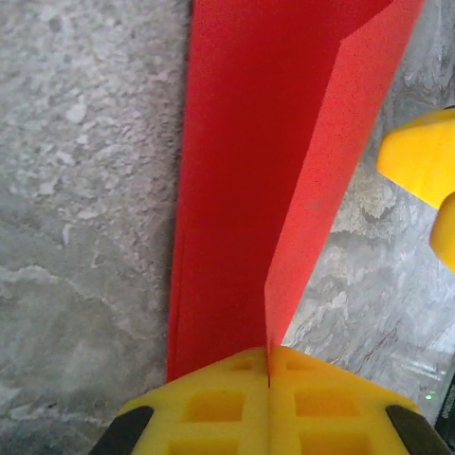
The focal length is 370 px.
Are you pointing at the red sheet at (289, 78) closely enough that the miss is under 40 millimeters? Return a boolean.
false
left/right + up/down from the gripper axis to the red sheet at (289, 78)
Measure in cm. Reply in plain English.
Aligning the claw with the red sheet at (289, 78) in the tool frame takes 0.4 centimeters to the right and 6.7 centimeters up.
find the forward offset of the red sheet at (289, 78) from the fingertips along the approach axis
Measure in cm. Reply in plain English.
Depth-wise, along the approach, the red sheet at (289, 78) lies in front of the fingers by 1.4 centimeters.
